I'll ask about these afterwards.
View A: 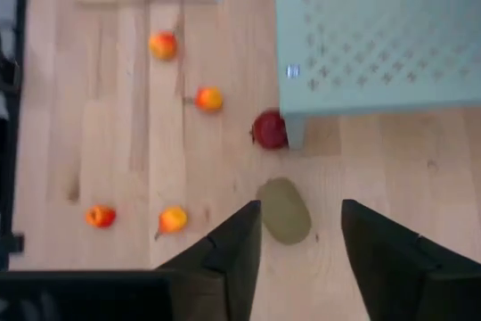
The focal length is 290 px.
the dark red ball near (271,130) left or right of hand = left
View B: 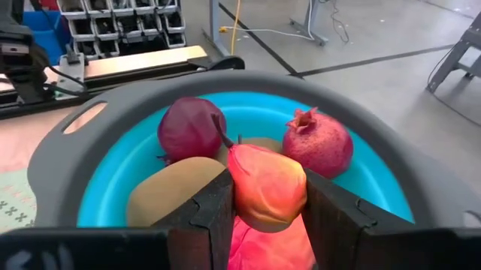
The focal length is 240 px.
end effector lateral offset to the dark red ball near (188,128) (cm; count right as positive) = -4.4
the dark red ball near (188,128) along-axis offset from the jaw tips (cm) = 4.6
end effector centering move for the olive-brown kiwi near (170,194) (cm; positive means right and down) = -4.8, 1.8
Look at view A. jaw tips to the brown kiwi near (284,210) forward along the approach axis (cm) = 16.5
